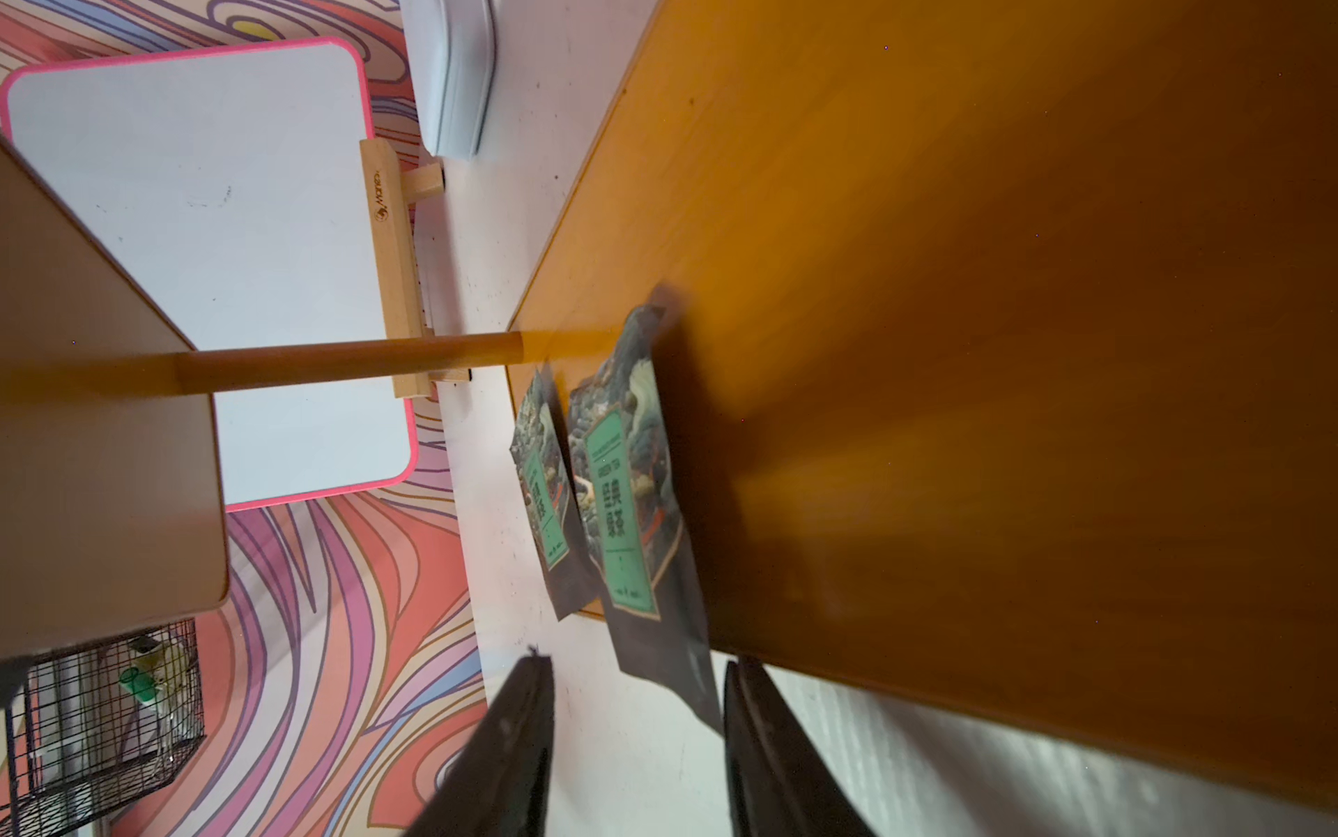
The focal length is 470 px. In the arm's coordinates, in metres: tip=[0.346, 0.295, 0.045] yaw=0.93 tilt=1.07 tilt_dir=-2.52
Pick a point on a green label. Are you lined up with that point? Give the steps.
Green label: at (624, 565)
Where the gripper would land if it went straight down: (688, 669)
Error right in the picture: about -0.022 m
Error up in the picture: about 0.013 m
Picture right, in the arm's axes = (cos(yaw), sin(yaw)) = (cos(0.93), sin(0.93)) = (0.598, 0.802)
Picture up, in the arm's axes = (-sin(yaw), cos(yaw)) = (-0.802, 0.598)
Move = error right * picture right + error up * picture up = -0.022 * (0.598, 0.802) + 0.013 * (-0.802, 0.598) = (-0.024, -0.010) m
New position = tip + move = (0.346, 0.295) + (-0.024, -0.010) = (0.322, 0.285) m
Length of the move = sqrt((-0.024)^2 + (-0.010)^2) = 0.026 m
Lined up (within 0.02 m)? 0.026 >= 0.02, so no
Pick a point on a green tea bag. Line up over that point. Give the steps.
Green tea bag: at (573, 582)
Where the gripper would land if it went straight down: (688, 669)
Error right in the picture: about -0.097 m
Error up in the picture: about -0.031 m (measured in the arm's xy plane; from this camera angle, the point appears above the landing spot)
Picture right, in the arm's axes = (cos(yaw), sin(yaw)) = (cos(0.93), sin(0.93)) = (0.598, 0.802)
Picture up, in the arm's axes = (-sin(yaw), cos(yaw)) = (-0.802, 0.598)
Move = error right * picture right + error up * picture up = -0.097 * (0.598, 0.802) + (-0.031) * (-0.802, 0.598) = (-0.033, -0.096) m
New position = tip + move = (0.346, 0.295) + (-0.033, -0.096) = (0.313, 0.199) m
Length of the move = sqrt((-0.033)^2 + (-0.096)^2) = 0.102 m
Lined up before moving (within 0.02 m)? 0.102 >= 0.02, so no
